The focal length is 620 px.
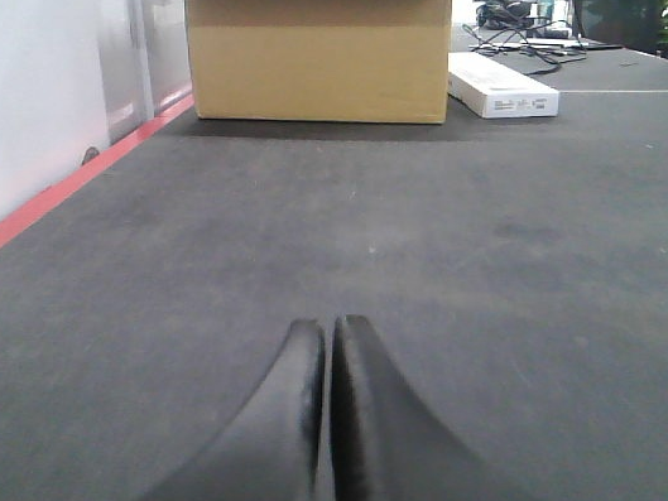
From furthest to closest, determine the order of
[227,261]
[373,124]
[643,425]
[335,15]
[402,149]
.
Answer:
[373,124]
[335,15]
[402,149]
[227,261]
[643,425]

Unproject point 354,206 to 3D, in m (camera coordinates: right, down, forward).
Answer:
(0.024, -0.052, 0.729)

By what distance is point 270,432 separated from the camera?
80 mm

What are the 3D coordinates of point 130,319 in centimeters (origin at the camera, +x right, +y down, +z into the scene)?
(-15.9, 5.4, 49.7)

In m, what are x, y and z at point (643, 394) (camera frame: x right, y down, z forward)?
(0.198, 0.091, 0.412)

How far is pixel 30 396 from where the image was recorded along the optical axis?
41.3cm

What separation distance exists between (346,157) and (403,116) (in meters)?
0.23

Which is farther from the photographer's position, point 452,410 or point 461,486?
point 452,410

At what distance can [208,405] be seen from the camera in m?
0.41

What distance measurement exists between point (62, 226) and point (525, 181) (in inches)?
21.97

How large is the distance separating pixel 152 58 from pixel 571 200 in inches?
34.32

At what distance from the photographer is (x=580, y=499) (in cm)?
33.6

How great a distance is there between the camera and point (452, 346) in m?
0.46

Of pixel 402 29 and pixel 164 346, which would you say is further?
pixel 402 29

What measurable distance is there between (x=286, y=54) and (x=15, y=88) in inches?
18.00

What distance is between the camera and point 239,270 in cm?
57.5

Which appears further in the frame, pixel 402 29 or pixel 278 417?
pixel 402 29

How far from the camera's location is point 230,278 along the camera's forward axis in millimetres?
561

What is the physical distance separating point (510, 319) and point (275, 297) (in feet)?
0.62

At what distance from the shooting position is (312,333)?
0.11 metres

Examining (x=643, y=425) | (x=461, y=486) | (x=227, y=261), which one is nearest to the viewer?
(x=461, y=486)

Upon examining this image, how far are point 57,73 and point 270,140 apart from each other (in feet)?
1.07

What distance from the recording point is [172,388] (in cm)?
42.1
